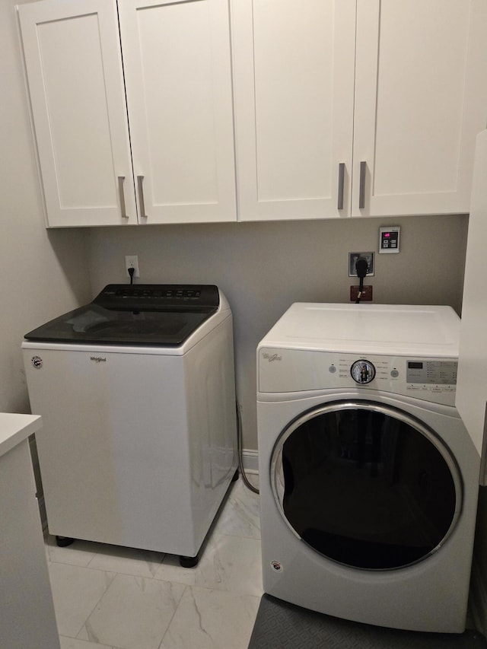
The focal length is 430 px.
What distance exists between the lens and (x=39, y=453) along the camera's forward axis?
1.69 metres

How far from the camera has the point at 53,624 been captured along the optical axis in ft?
3.26

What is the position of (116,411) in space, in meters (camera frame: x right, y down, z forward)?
(-0.46, 0.32, 1.56)

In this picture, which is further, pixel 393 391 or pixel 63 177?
pixel 63 177

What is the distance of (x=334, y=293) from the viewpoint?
192cm

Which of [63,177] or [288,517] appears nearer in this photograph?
[288,517]

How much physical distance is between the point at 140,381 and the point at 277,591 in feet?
2.83

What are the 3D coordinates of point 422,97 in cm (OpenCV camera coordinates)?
(58, -73, 138)

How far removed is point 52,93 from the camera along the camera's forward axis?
5.50ft

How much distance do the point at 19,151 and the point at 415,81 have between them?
148 centimetres

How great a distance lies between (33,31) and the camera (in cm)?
163

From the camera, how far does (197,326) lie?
161 centimetres

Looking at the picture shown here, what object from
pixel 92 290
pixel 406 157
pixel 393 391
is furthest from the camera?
pixel 92 290

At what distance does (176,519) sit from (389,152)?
1518 mm

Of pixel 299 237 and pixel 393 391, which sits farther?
pixel 299 237

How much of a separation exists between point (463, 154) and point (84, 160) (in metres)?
1.39

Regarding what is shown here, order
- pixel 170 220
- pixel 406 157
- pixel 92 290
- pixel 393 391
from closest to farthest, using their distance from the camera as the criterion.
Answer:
pixel 393 391, pixel 406 157, pixel 170 220, pixel 92 290

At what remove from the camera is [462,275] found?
5.78ft

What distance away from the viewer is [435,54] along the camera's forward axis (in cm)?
134

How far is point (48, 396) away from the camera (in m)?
1.62

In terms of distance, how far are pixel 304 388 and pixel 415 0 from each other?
124cm

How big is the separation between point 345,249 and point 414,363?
817 millimetres

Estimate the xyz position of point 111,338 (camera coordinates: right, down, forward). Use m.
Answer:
(-0.47, 0.05, 1.52)
